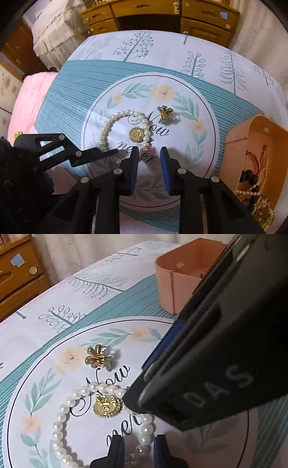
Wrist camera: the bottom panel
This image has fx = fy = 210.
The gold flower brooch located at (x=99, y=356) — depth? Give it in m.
It's about 0.197 m away.
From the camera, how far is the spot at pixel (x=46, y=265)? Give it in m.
That's 0.843 m.
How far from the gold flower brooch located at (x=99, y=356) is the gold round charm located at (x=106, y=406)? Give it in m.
Roughly 0.055 m in a straight line.
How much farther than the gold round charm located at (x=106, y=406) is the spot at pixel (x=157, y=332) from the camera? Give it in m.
The spot at pixel (x=157, y=332) sits 0.057 m further back.
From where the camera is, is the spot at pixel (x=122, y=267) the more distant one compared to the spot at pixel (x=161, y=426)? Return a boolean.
True
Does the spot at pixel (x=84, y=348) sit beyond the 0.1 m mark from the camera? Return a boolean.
True
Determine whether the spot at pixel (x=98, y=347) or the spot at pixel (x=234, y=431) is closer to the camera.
Going with the spot at pixel (x=234, y=431).
